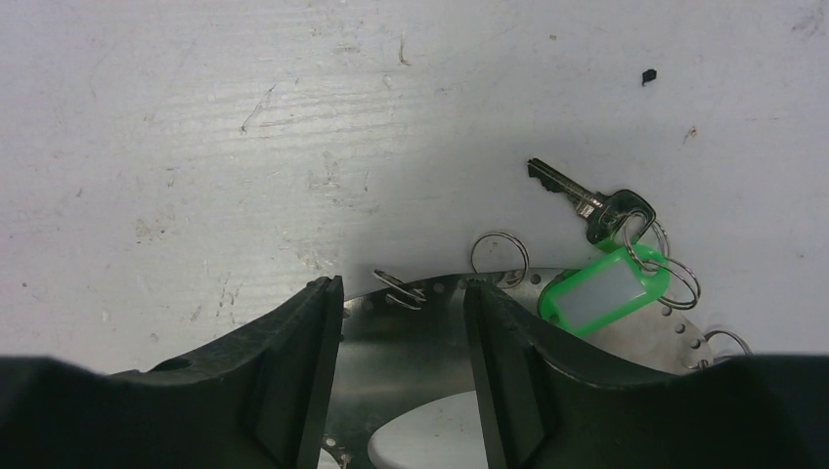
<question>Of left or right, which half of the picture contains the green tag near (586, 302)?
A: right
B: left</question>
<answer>A</answer>
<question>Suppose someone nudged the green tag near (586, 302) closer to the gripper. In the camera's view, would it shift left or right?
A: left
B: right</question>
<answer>A</answer>
